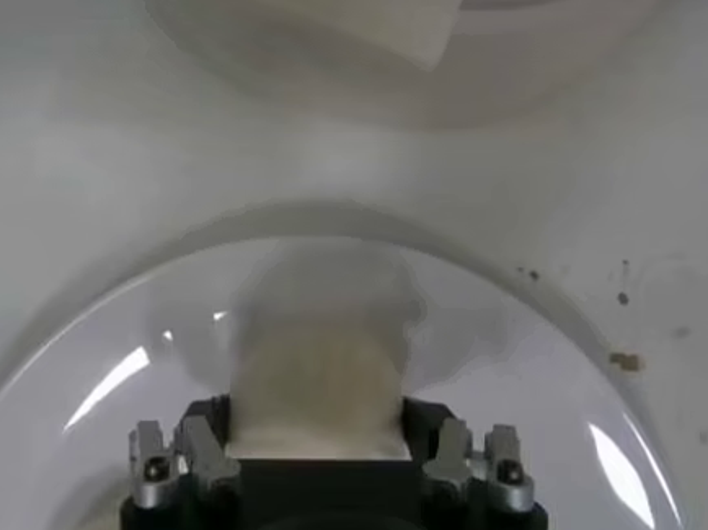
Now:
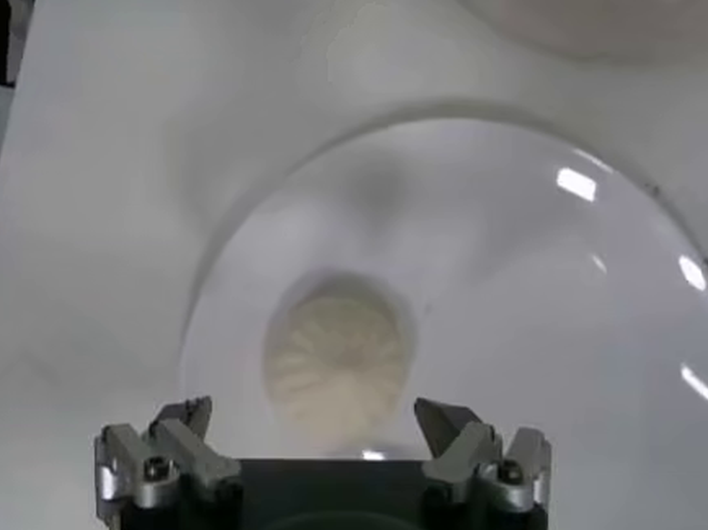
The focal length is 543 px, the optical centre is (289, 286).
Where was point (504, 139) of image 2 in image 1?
[318, 251]
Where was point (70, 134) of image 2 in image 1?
out of view
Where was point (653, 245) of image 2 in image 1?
[538, 356]
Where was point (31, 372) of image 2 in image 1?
out of view
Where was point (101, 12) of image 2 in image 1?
out of view
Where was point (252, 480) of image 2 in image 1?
on the gripper
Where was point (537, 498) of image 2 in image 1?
on the gripper
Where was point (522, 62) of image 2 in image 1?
[336, 143]
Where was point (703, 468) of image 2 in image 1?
out of view
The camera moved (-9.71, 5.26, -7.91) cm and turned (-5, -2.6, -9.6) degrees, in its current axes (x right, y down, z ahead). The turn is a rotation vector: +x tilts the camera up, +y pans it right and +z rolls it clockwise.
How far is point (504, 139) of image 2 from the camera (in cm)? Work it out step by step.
Match in image 1: (318, 251)
Lens distortion: small
With the camera's turn undone = (318, 251) rotated by (5, 2.6, 9.6) degrees = (353, 211)
Shift in x = 353 − 504 = -151 px
Pixels from centre = 353 − 289 = 64 px
Depth = (focal length × move right − pixels from centre × move ahead) ÷ shift = (543 × (-9.71) − 64 × (-7.91)) ÷ (-151) = (-5272.53 − (-506.24)) ÷ (-151) = -4766.29 ÷ (-151) = 31.6 cm
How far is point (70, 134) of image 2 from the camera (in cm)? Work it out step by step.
Match in image 1: out of view, so can't triangulate
Estimated depth ≈ 33.2 cm
